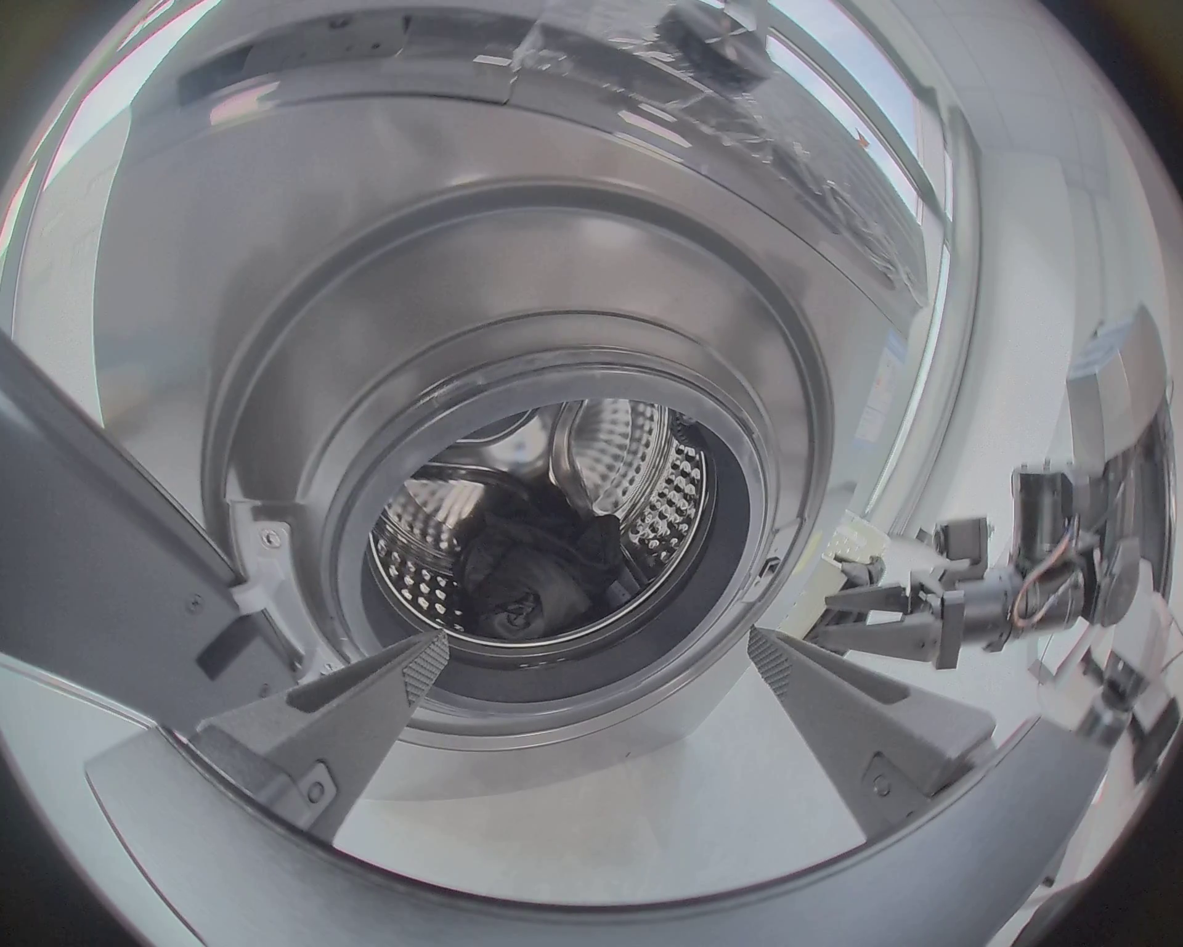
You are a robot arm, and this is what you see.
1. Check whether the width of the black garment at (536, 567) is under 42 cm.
yes
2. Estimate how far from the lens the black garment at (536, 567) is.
The camera is 403 mm from the black garment at (536, 567).
